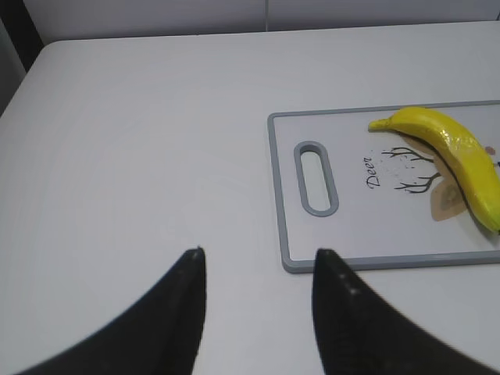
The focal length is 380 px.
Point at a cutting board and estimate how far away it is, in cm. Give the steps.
Position in the image: (386, 206)
Edges: (275, 194), (457, 183)
Size in pixels = sqrt((457 - 275)^2 + (194 - 183)^2) = 182 px
True size ≈ 19.9 cm
Distance from the camera = focal length * true size / size in pixels = 380 * 19.9 / 182 = 41.5 cm
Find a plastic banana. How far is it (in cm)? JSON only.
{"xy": [455, 144], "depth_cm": 42.6}
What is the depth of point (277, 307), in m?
0.352
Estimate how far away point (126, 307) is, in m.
0.358
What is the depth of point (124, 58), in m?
0.640
